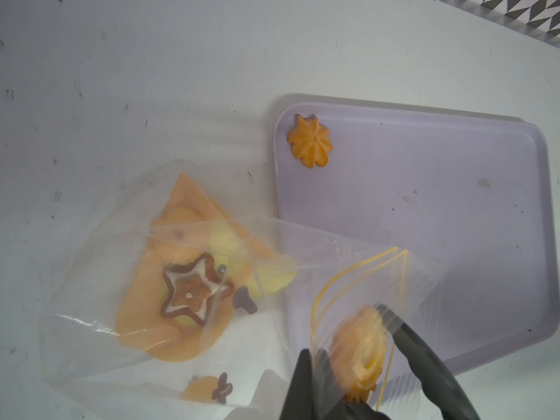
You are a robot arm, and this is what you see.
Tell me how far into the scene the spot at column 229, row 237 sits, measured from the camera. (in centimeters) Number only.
20.0

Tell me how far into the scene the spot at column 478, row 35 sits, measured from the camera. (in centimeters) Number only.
31.9

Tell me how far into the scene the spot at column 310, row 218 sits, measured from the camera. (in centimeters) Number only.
22.6

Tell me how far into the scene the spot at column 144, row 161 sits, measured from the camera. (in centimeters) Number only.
19.9

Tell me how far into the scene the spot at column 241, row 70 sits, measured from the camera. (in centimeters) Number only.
22.7

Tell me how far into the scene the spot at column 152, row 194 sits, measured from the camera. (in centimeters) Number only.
19.7

